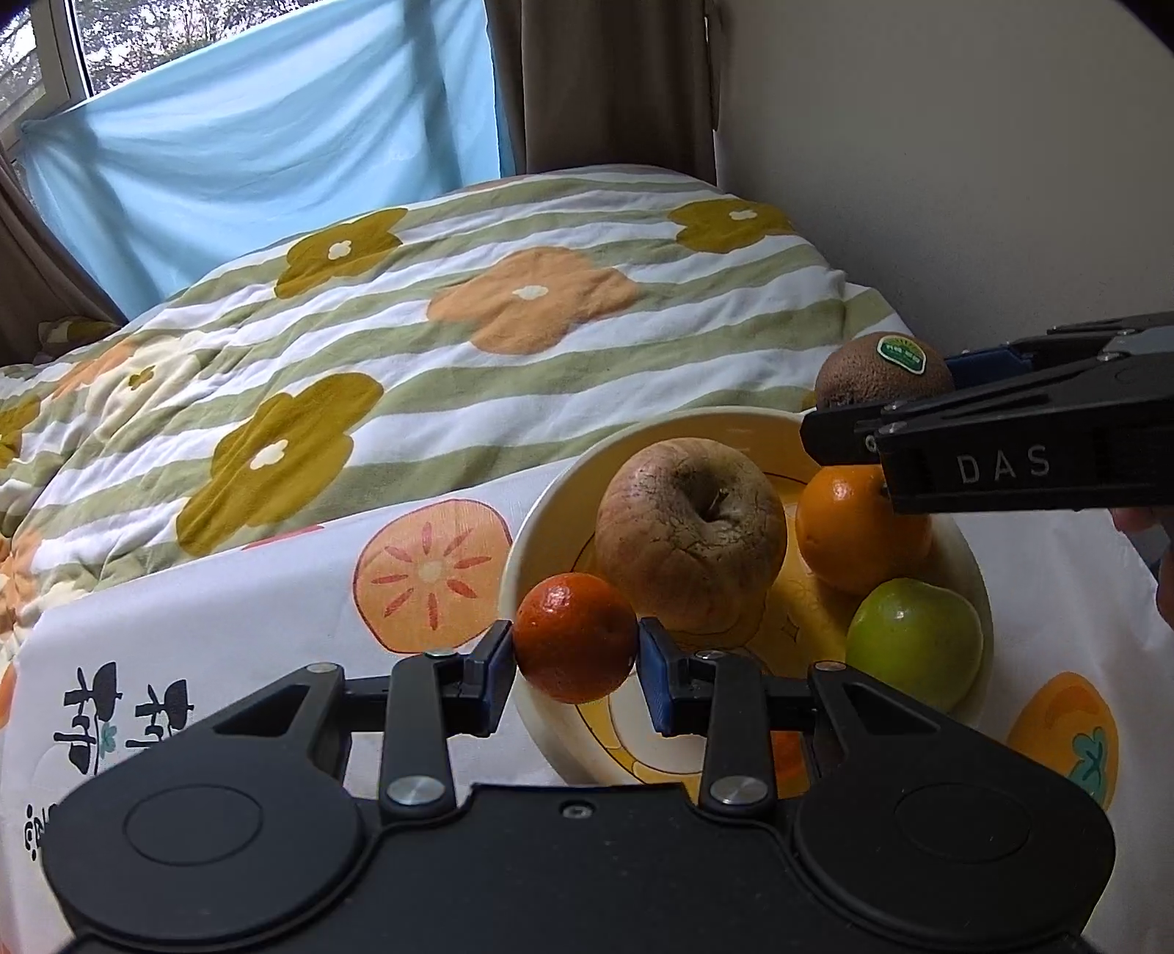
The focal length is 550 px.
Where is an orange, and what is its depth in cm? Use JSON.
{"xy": [577, 641], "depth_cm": 13.3}
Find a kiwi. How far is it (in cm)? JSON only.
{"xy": [882, 365], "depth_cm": 15.1}
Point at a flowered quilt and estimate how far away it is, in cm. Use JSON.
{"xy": [425, 349], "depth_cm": 65.4}
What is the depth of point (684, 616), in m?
0.177
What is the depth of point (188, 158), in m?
0.887
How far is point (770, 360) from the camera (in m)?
0.587
